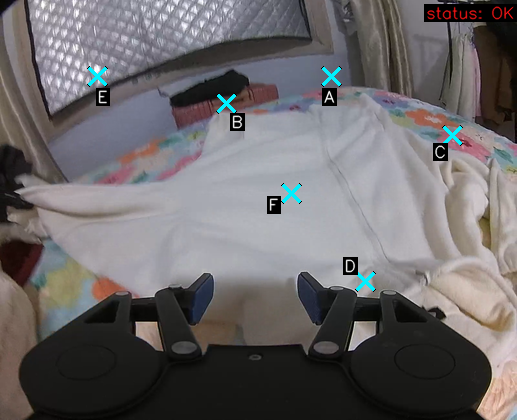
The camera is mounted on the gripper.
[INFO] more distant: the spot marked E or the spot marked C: the spot marked E
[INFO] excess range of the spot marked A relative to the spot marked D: 99.8 centimeters
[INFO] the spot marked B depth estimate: 84.3 centimeters
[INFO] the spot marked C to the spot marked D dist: 52.0 centimeters
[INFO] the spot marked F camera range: 34.3 centimeters
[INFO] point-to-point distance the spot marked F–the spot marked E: 109.7 centimeters
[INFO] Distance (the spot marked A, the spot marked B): 81.1 centimeters
